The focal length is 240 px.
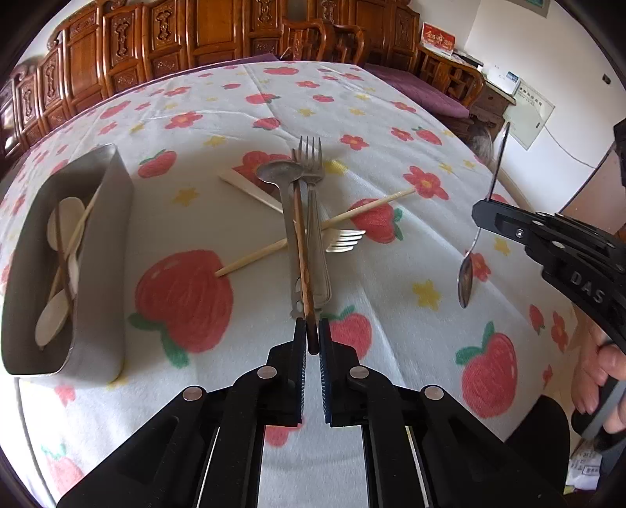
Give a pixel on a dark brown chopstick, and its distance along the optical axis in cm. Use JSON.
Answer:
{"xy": [299, 219], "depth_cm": 17.6}

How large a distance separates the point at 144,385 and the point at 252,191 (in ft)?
0.567

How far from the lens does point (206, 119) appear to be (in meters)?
0.261

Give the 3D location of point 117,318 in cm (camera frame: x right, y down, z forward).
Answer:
(-13.4, 3.6, 12.2)

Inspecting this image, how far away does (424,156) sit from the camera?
273 mm

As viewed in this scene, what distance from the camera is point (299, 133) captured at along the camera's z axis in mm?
256

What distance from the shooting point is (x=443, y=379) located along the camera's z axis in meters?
0.140

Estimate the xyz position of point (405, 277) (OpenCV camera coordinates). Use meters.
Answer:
(0.072, 0.009, 0.177)

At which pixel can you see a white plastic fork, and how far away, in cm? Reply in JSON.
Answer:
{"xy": [344, 238], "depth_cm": 18.1}

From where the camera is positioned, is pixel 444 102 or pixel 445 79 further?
pixel 445 79

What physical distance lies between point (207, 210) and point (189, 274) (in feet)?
0.199

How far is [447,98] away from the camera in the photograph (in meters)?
0.782

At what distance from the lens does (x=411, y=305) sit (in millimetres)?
165

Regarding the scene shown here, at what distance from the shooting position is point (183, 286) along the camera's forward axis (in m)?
0.151

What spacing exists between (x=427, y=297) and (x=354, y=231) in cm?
7.8

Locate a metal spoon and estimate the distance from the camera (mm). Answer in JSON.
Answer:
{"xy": [280, 172], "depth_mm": 207}

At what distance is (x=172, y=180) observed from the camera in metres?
0.198

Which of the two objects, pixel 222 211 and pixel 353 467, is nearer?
pixel 353 467

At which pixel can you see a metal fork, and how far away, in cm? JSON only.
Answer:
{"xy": [312, 162], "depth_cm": 22.6}

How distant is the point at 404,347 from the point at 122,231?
239mm

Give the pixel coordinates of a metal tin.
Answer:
(102, 250)

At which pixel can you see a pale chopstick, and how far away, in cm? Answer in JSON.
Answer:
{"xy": [360, 209], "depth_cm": 20.3}

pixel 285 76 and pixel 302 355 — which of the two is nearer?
pixel 302 355
